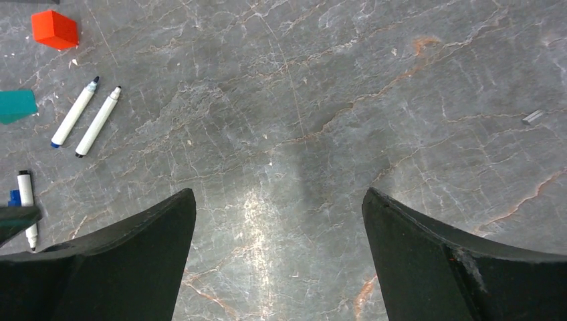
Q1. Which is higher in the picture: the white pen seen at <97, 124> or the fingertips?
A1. In the picture, the white pen seen at <97, 124> appears higher than the fingertips.

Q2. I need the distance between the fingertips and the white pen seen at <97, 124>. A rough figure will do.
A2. From the end effector fingertips to the white pen seen at <97, 124> it is 230 millimetres.

